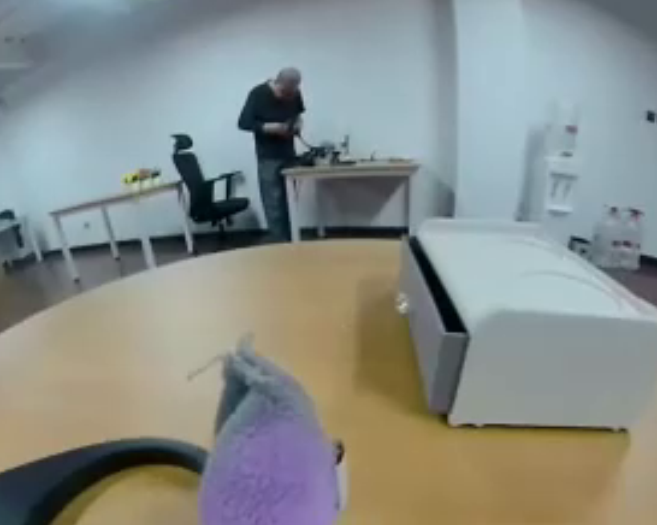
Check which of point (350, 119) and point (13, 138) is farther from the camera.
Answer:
point (13, 138)
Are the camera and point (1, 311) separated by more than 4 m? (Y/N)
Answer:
N
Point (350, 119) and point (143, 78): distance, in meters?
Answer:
2.12
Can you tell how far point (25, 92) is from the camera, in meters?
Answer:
3.65
